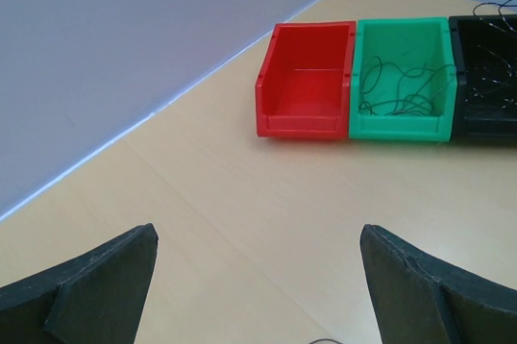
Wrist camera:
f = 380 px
How far in front of the tool tip does the black bin at pixel (505, 132) sit along the tool axis, ignoring sideways offset?
Approximately 9.6 in

How far in front of the tool tip does the red bin at pixel (304, 126) sit along the tool axis, ignoring sideways offset?
Approximately 11.5 in

How far in front of the tool tip does the green bin at pixel (400, 131) sit along the tool axis, ignoring sideways offset?
Approximately 10.4 in

Which way is the red bin at pixel (304, 126) from the gripper, left or right?
Right

